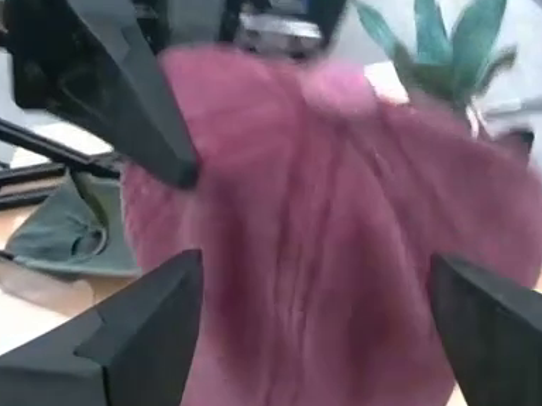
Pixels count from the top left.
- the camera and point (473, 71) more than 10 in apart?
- Yes.
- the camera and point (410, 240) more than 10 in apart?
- No.
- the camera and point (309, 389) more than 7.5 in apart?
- No.
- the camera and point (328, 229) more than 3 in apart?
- Yes.
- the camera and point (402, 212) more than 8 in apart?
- No.
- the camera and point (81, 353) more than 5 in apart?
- No.
